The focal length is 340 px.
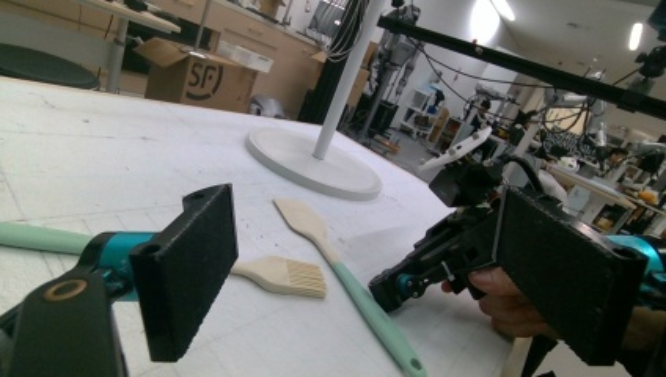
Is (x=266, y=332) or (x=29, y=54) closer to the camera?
(x=266, y=332)

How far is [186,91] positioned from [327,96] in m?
0.732

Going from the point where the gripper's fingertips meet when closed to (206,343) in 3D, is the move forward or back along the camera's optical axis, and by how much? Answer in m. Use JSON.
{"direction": "forward", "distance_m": 0.060}

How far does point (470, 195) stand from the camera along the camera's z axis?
264 millimetres

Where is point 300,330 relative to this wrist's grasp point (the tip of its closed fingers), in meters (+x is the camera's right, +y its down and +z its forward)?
(-0.029, 0.079, 0.093)

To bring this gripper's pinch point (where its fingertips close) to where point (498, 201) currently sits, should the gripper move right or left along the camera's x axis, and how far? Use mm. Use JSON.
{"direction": "right", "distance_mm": 121}

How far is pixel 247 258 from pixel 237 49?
2033mm

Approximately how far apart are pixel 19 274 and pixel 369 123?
11.791 feet

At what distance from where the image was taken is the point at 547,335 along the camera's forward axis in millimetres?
270

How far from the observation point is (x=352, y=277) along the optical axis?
0.274 metres

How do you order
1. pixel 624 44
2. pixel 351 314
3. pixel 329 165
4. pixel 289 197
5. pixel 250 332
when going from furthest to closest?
pixel 624 44 → pixel 329 165 → pixel 289 197 → pixel 351 314 → pixel 250 332

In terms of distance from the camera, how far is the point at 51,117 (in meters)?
0.319

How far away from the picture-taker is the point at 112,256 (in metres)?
0.071

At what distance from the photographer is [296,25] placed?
3.441m

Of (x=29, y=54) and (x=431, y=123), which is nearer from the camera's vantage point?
(x=29, y=54)

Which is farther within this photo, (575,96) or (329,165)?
(575,96)

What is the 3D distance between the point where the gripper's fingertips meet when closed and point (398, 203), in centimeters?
39.7

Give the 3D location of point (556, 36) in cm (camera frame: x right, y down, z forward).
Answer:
(311.5, -210.5, 471.1)

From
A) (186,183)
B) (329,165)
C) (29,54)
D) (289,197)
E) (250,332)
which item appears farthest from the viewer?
(29,54)

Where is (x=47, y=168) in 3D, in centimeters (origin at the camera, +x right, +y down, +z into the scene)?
(-21.1, -1.4, 25.0)

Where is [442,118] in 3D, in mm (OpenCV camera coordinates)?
(1556, -991, 4869)

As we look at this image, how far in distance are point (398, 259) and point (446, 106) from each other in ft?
16.434

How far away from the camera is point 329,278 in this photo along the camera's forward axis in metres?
0.265

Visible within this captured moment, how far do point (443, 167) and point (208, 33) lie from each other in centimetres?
273.8

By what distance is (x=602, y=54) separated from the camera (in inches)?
177.63

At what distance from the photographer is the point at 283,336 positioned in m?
0.197

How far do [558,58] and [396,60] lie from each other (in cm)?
291.1
